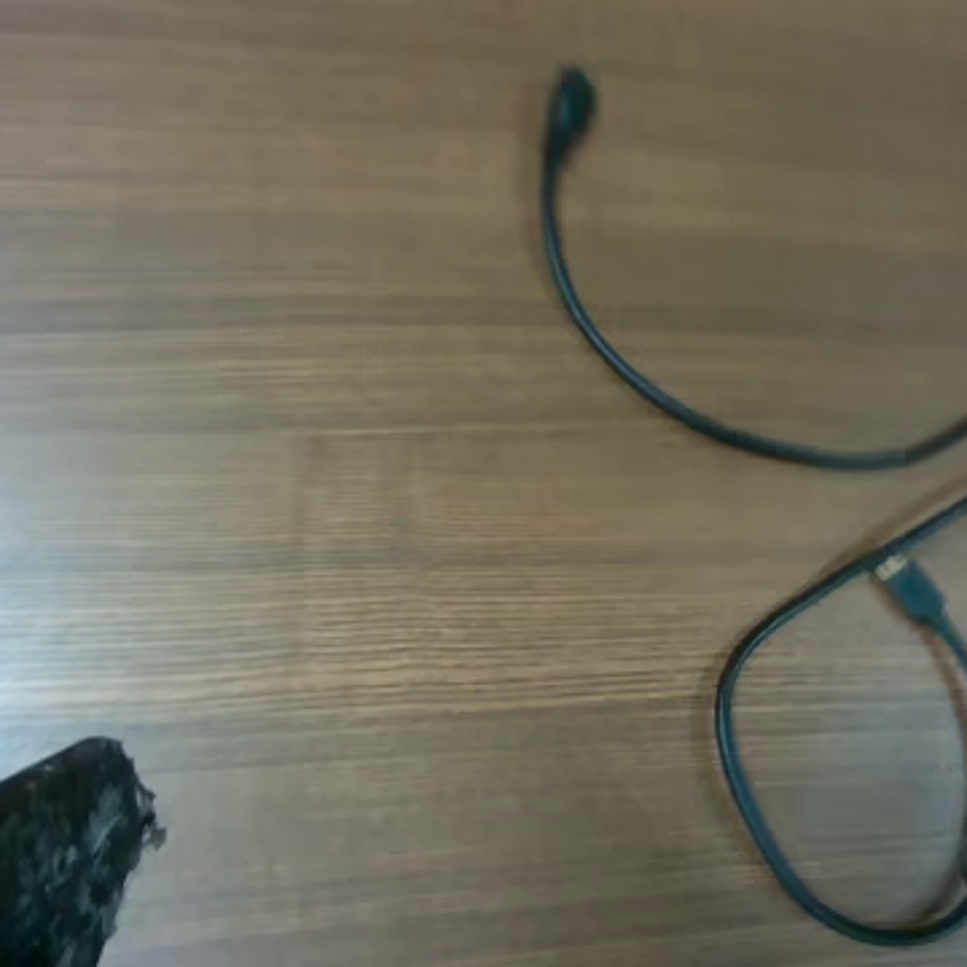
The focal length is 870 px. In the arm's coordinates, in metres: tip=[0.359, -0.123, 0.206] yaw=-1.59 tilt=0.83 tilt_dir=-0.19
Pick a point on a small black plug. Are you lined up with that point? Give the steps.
Small black plug: pixel (576, 95)
Spot straight below the gripper: (438, 802)
Offset right in the picture: about 0.044 m
Offset up in the picture: about 0.299 m
Picture right, in the arm's axes = (cos(yaw), sin(yaw)) = (cos(-1.59), sin(-1.59)) = (-0.019, -1.000)
Picture up, in the arm's axes = (-sin(yaw), cos(yaw)) = (1.000, -0.019)
Move = offset right * picture right + offset up * picture up = 0.044 * (-0.019, -1.000) + 0.299 * (1.000, -0.019) = (0.298, -0.050) m
New position = tip + move = (0.359, -0.123) + (0.298, -0.050) = (0.657, -0.173) m
Length of the move = sqrt(0.298^2 + (-0.050)^2) = 0.302 m
Lined up (within 0.02 m)? 0.302 >= 0.02, so no
